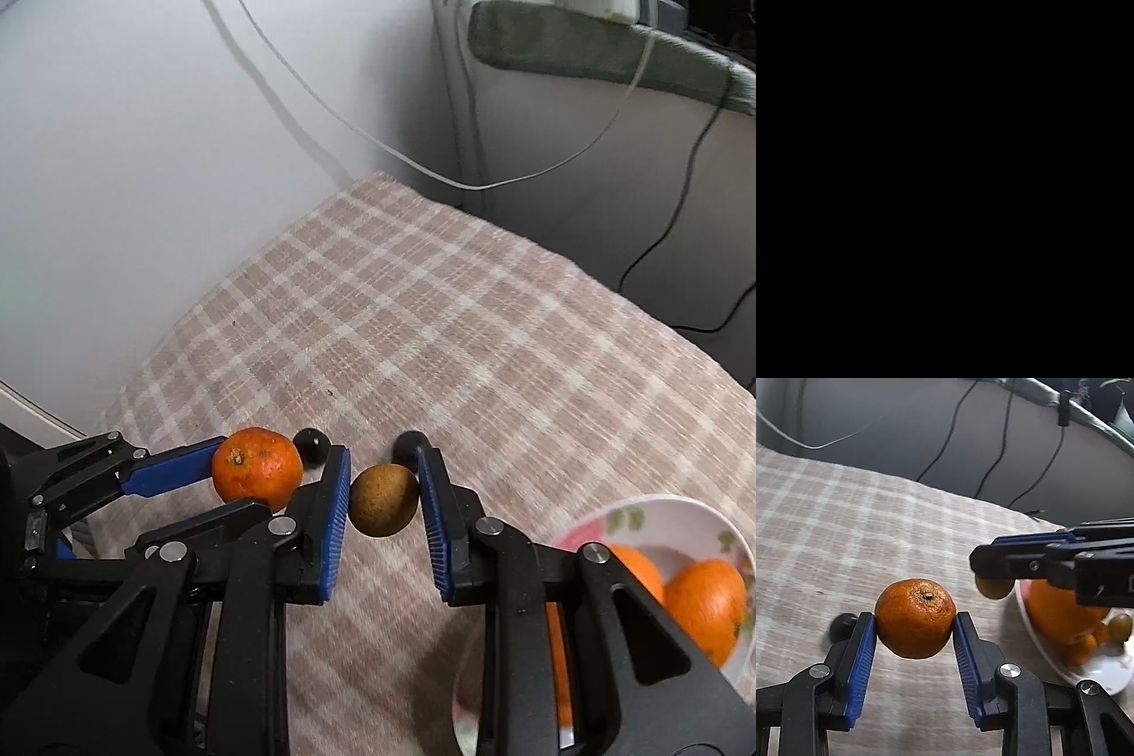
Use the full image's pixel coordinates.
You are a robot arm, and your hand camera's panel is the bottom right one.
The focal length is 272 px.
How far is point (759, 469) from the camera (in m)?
0.282
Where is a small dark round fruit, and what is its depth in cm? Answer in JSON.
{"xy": [843, 626], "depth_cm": 17.1}
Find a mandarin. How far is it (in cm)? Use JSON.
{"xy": [915, 617], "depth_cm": 10.9}
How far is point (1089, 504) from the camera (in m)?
0.523
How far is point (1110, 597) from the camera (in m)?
0.069
